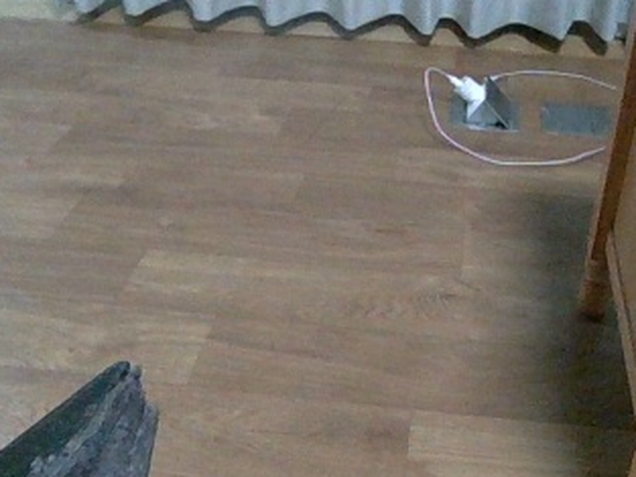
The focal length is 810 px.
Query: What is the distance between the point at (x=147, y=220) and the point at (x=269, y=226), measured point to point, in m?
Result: 0.17 m
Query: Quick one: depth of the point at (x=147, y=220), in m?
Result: 1.15 m
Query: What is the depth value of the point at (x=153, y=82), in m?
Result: 1.54 m
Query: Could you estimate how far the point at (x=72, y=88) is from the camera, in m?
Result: 1.51 m
